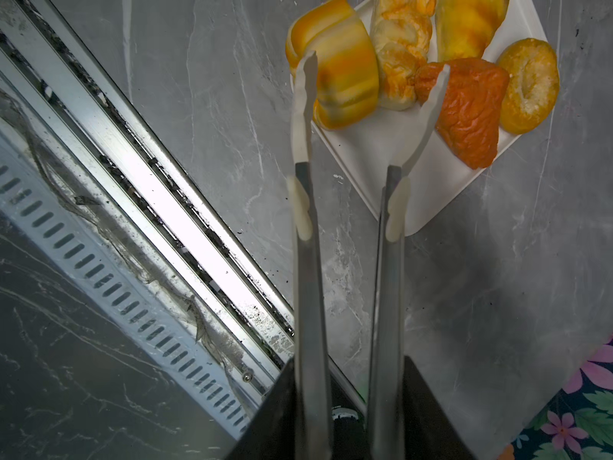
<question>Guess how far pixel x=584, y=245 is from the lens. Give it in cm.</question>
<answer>Approximately 34.1 centimeters.</answer>
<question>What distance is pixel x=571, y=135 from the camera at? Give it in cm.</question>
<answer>Approximately 31.1 centimeters.</answer>
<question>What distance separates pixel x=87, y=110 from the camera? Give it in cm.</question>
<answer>Approximately 25.5 centimeters.</answer>
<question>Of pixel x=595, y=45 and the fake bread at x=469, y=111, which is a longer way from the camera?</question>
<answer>Pixel x=595, y=45.</answer>
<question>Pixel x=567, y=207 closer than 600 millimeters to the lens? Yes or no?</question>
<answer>Yes.</answer>
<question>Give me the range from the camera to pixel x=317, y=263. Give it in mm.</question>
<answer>Approximately 84 millimeters.</answer>
